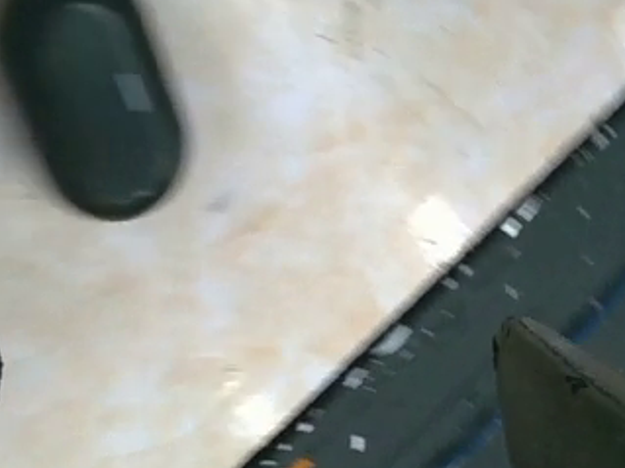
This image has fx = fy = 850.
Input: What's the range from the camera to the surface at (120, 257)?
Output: 23.9 cm.
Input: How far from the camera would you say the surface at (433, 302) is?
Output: 30.1 cm.
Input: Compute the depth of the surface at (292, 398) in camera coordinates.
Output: 28.6 cm.
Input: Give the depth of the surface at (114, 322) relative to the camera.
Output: 24.6 cm.
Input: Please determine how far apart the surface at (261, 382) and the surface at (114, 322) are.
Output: 5.7 cm.
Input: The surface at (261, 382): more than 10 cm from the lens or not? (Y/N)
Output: Y.
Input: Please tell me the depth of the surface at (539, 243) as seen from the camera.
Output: 31.4 cm.
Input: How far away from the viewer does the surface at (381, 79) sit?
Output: 26.2 cm.
